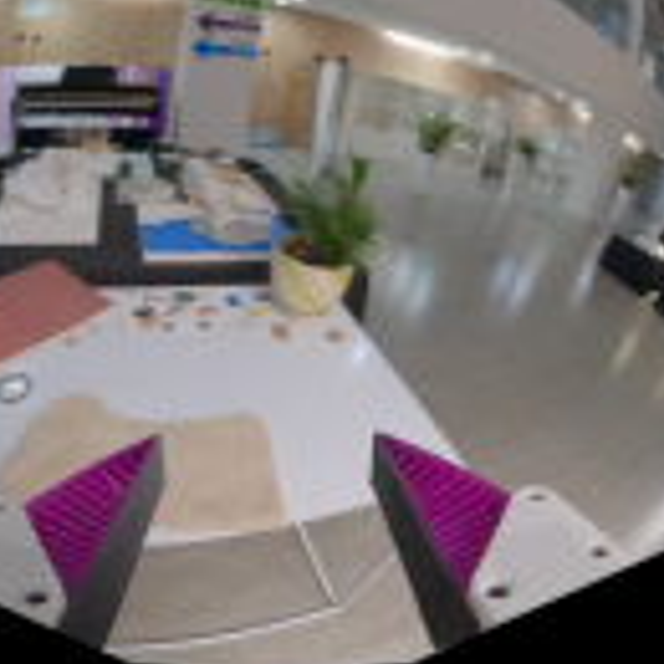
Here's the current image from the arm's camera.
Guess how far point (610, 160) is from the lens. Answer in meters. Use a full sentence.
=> Seen from the camera, point (610, 160) lies at a depth of 6.48 m.
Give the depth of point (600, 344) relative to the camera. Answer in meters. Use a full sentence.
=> Relative to the camera, point (600, 344) sits at a depth of 3.20 m.
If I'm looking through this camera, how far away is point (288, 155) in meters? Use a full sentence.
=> The camera is separated from point (288, 155) by 5.50 m.
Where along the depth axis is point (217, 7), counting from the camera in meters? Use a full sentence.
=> The estimated depth of point (217, 7) from the camera is 2.88 m.
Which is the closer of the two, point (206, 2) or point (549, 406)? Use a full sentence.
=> Of point (206, 2) and point (549, 406), the one in front from the camera's view is point (549, 406).
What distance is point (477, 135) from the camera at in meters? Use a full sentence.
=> From where the picture was taken, point (477, 135) is about 6.98 m away.
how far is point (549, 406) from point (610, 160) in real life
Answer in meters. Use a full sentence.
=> The Euclidean distance from point (610, 160) to point (549, 406) measures 6.57 m.
